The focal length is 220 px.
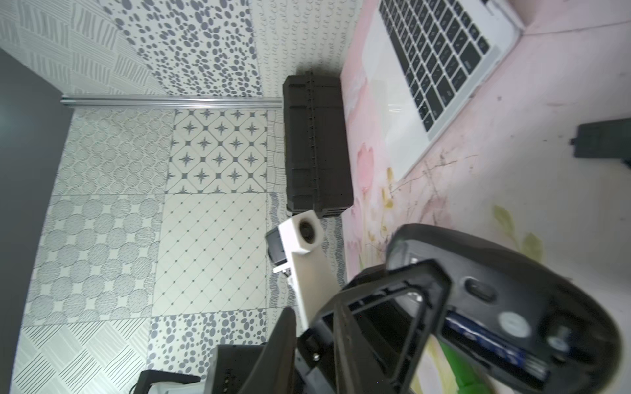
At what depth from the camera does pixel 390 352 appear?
139mm

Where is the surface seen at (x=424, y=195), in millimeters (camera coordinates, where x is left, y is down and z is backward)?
(-153, 4, -301)

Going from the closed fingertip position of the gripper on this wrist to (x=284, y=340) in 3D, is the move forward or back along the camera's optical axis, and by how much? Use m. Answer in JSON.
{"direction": "back", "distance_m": 0.022}

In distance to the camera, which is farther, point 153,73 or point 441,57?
point 153,73

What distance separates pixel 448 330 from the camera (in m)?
0.12

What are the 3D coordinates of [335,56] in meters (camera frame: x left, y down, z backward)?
(-0.073, -0.400, -0.695)

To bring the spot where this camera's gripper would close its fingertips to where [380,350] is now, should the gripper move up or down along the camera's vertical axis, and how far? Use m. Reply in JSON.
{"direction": "down", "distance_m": 0.043}

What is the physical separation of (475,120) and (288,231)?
0.683ft

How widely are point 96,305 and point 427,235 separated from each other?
905mm

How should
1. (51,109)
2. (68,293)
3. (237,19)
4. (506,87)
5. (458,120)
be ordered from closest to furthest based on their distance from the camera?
(506,87) → (458,120) → (237,19) → (68,293) → (51,109)

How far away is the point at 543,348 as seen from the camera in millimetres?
94

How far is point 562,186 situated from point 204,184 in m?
0.82

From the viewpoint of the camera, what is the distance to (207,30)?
1.914 feet

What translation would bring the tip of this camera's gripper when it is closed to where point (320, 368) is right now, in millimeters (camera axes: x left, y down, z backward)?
(-5, 54, -45)

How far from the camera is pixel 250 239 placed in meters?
0.74

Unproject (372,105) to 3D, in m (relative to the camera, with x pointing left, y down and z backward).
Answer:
(-0.127, -0.170, -0.463)

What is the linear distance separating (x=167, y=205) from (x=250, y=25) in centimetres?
57.0

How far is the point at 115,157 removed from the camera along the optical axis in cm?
74.5

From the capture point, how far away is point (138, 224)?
0.70 m

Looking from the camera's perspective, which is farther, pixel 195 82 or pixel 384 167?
pixel 195 82

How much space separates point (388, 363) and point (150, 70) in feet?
2.94

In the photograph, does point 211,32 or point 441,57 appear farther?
point 211,32

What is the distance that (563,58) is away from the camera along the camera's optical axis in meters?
0.15

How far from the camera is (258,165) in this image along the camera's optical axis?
2.657 feet

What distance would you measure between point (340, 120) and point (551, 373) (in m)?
0.64

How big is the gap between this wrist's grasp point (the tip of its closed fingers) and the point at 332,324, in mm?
64

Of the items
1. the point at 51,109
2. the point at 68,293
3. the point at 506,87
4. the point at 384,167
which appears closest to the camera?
the point at 506,87
